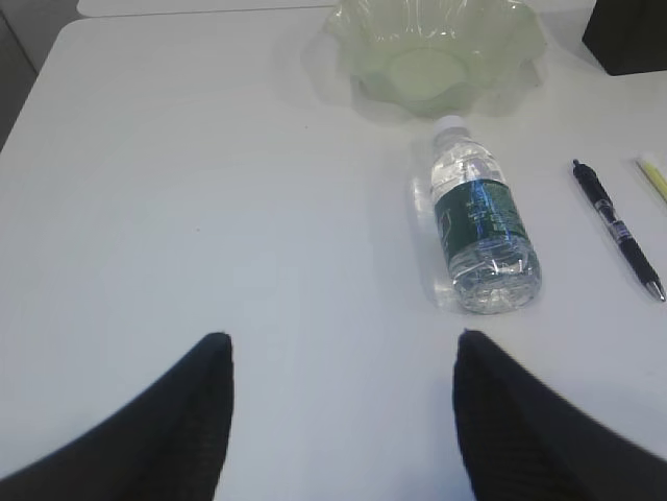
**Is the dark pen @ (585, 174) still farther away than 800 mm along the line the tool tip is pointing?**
no

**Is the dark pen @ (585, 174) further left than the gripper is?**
no

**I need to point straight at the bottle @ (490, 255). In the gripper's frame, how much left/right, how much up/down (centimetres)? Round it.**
right: 10 cm; down: 6 cm

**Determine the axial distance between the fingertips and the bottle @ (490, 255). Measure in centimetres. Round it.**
22 cm

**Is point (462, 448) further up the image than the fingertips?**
no

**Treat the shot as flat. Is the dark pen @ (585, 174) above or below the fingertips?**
above

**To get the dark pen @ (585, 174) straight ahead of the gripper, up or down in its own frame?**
down

